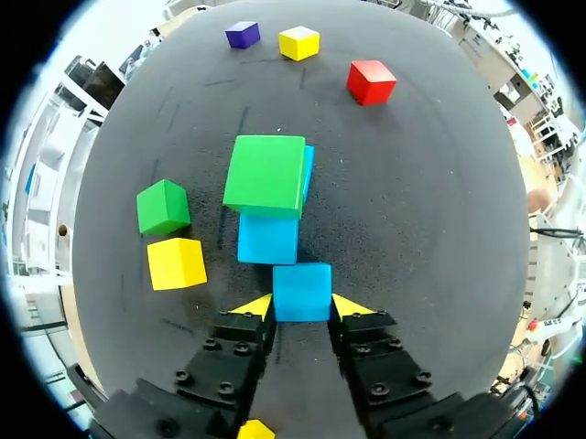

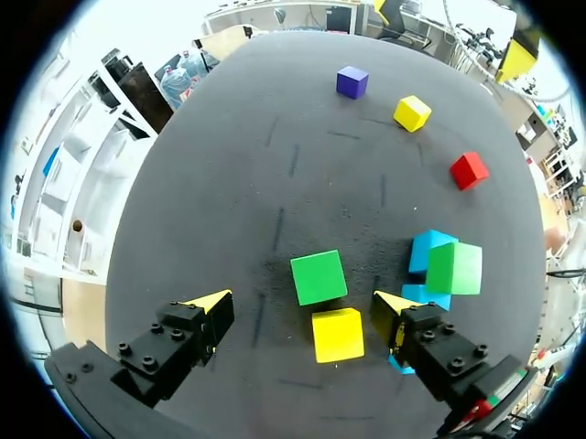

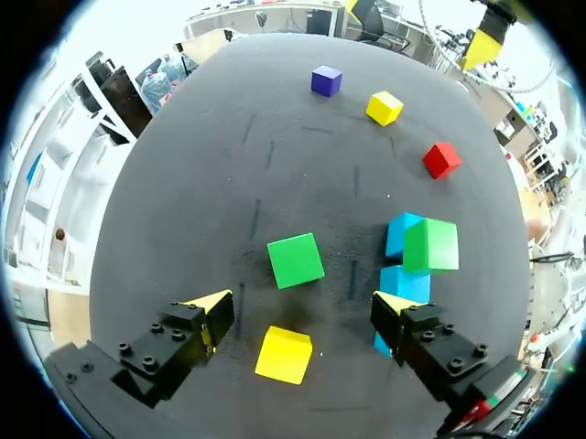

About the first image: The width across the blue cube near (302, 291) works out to 1.2 inches.
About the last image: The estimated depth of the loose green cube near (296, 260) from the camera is 4.6 inches.
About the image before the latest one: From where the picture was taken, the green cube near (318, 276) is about 4.5 inches away.
